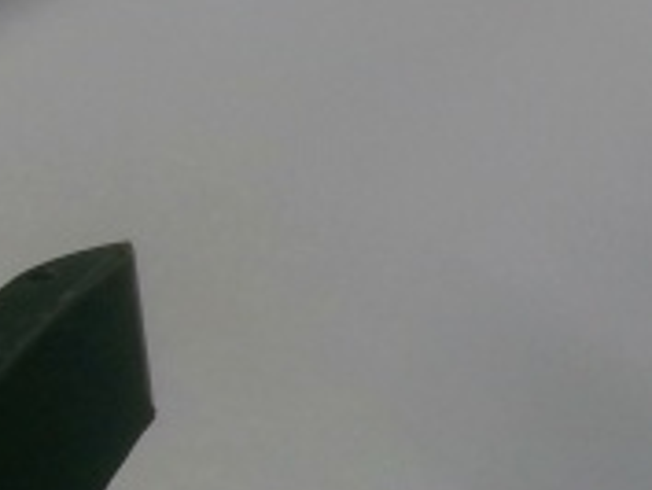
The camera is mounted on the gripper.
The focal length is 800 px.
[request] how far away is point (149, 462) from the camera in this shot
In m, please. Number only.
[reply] 0.213
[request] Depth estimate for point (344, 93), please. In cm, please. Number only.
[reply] 28.9
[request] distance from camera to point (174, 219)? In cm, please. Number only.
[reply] 27.0
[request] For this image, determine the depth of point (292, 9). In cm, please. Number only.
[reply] 33.4
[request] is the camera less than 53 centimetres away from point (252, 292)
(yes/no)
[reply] yes
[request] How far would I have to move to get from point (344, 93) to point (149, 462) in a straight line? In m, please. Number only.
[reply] 0.143
